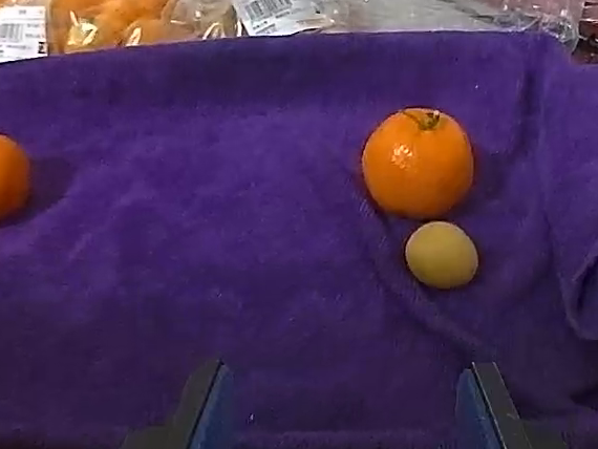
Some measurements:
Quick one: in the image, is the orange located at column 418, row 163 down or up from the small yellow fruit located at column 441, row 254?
up
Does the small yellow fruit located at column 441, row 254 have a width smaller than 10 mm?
no
